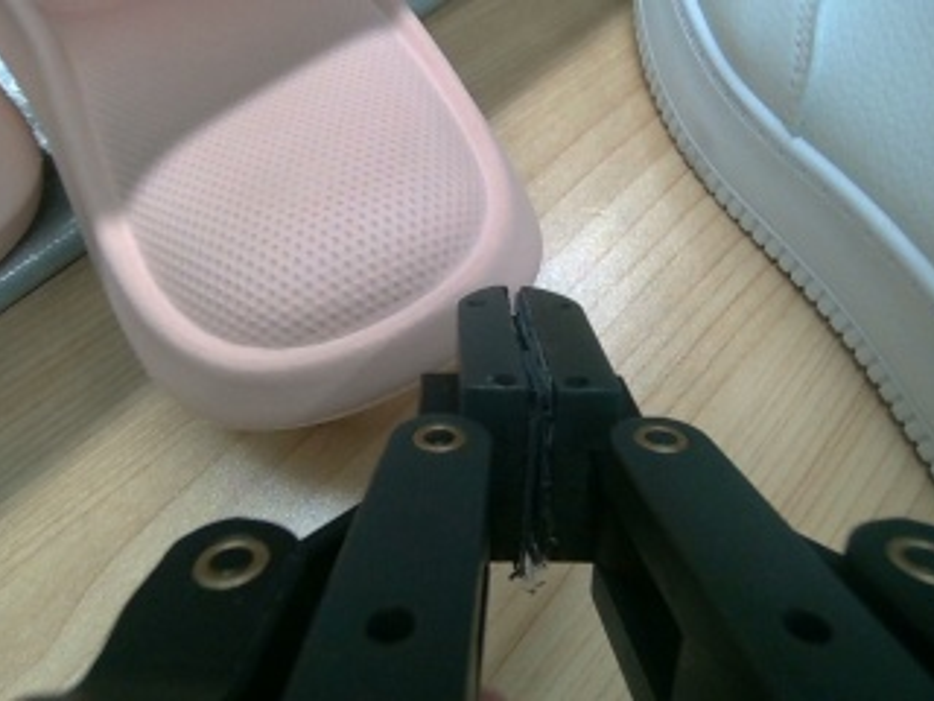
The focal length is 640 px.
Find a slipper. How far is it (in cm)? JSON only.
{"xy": [302, 208], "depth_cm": 11.8}
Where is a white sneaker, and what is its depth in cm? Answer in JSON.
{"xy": [880, 121], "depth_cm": 13.3}
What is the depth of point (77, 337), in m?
0.157
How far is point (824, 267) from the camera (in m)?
0.156
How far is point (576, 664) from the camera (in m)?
0.129
